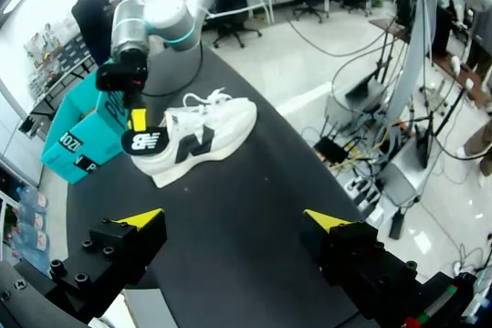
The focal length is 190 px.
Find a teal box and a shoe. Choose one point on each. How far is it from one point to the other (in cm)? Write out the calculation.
Teal box: pixel (89, 124), depth ≈ 38.5 cm
Shoe: pixel (207, 132), depth ≈ 38.0 cm
Difference in the image plane ≈ 31.3 cm
Depth difference = 38.5 − 38.0 = 0.5 cm
Straight-line distance = √(difference in the image plane² + depth difference²) = √(31.3² + 0.5²) = 31.3 cm
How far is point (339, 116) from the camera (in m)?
0.998
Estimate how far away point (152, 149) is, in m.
0.335
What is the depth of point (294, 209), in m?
0.312
